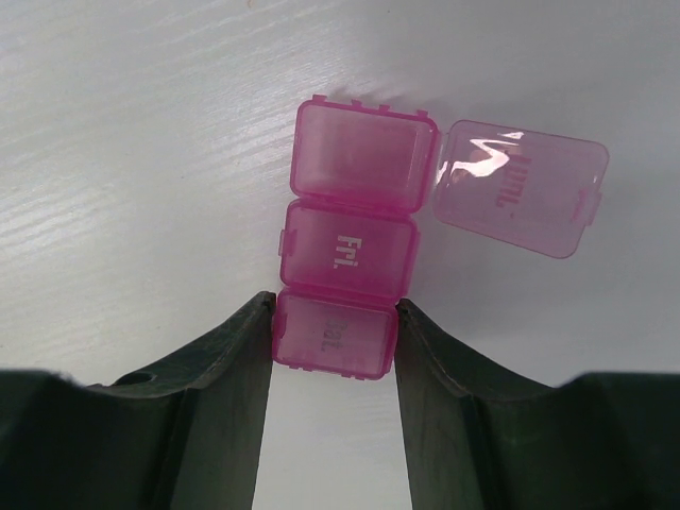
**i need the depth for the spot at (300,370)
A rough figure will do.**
About 17 centimeters

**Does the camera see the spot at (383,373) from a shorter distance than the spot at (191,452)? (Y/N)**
N

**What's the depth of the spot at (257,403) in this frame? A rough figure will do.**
About 12 centimeters

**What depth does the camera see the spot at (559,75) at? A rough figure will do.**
About 12 centimeters

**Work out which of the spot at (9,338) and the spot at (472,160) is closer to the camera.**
The spot at (472,160)

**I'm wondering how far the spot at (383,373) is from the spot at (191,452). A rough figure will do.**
About 8 centimeters

